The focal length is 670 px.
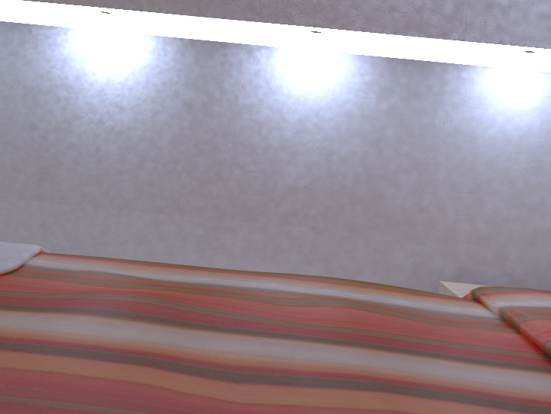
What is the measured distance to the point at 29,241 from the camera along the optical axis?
321 cm

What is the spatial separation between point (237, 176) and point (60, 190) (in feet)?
2.78

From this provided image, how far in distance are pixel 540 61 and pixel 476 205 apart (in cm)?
72

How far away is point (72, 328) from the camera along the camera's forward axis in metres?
1.17

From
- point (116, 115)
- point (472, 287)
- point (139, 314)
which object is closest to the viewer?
point (139, 314)

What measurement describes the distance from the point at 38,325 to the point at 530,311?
112 centimetres

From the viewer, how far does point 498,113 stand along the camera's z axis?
124 inches

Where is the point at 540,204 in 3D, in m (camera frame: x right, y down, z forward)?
(1.24, -0.01, 3.19)

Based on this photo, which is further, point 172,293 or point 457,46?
point 457,46

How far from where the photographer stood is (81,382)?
920 millimetres

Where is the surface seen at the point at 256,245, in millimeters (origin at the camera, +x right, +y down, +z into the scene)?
(-89, 185, 3212)

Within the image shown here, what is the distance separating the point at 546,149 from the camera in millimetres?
3171

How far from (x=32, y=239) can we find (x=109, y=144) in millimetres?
593

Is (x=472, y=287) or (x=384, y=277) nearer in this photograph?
(x=472, y=287)

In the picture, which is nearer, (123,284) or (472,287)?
(123,284)

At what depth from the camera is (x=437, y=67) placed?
3.14m

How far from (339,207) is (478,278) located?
74cm

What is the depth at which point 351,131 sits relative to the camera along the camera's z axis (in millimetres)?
3164

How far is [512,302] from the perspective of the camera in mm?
1767

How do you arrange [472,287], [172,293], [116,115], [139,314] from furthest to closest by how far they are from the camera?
[116,115] > [472,287] > [172,293] > [139,314]

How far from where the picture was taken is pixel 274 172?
318 cm

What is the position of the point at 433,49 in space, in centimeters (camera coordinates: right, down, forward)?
(73, -72, 313)

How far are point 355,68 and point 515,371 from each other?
6.95 feet
